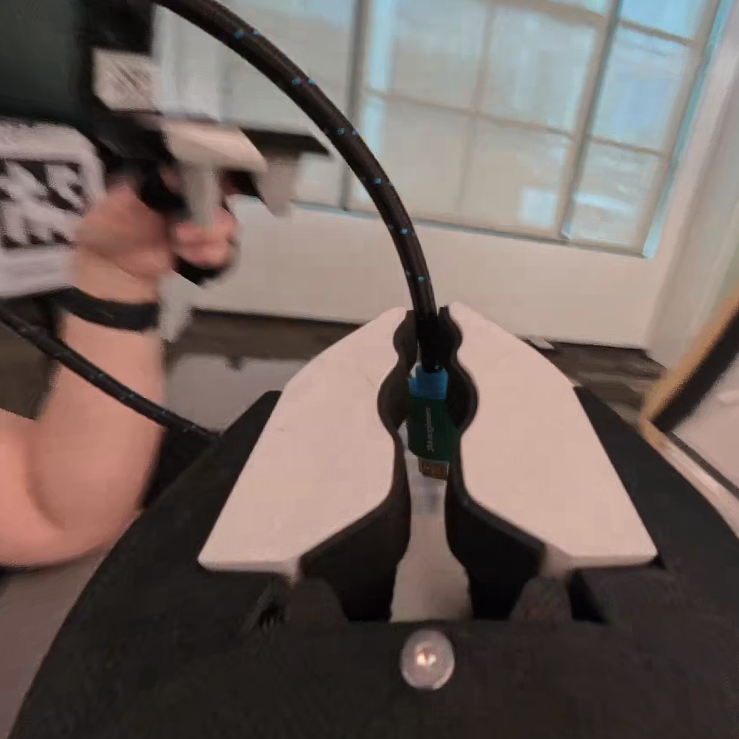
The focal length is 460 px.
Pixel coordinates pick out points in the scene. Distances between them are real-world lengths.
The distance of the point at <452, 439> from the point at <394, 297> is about 297.3 centimetres.
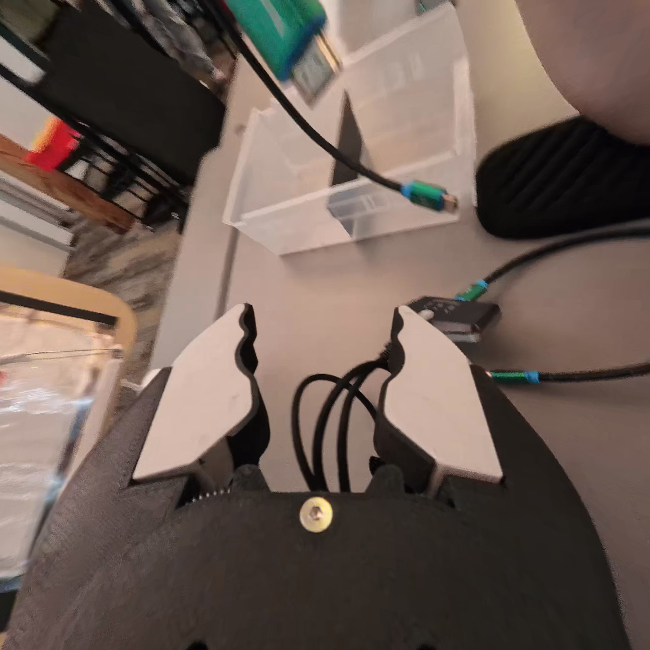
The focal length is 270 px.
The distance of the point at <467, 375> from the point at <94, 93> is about 102.1 centimetres.
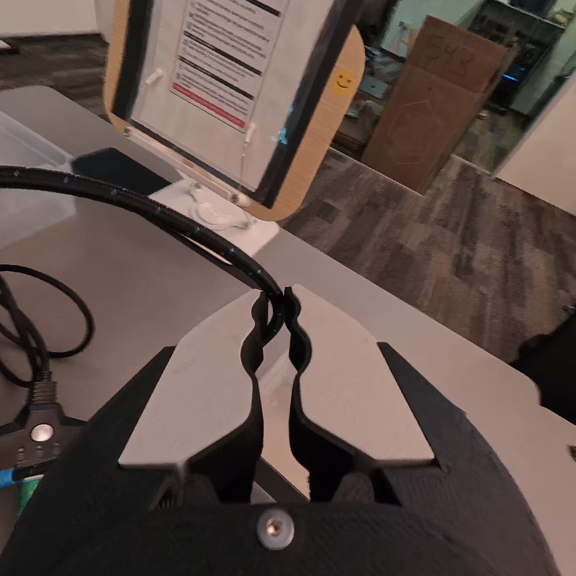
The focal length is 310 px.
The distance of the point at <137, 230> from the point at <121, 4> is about 29.2 centimetres.
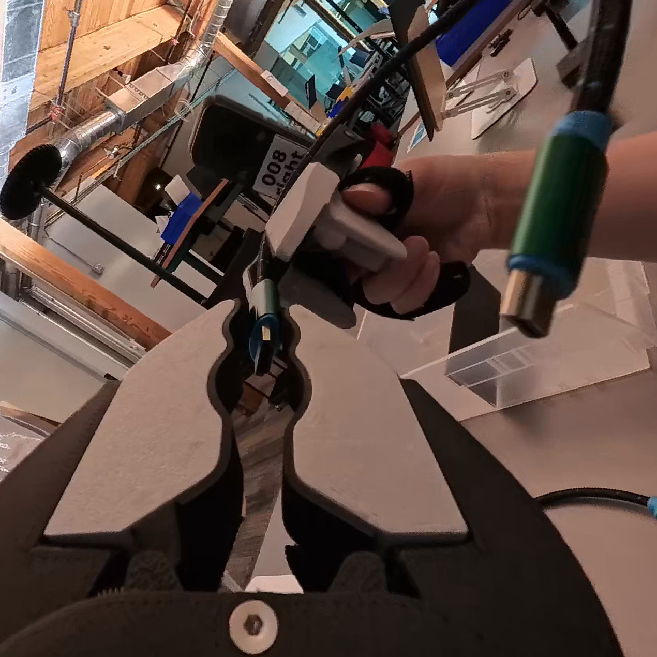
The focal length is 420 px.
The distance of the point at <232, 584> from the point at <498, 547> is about 54.6 centimetres.
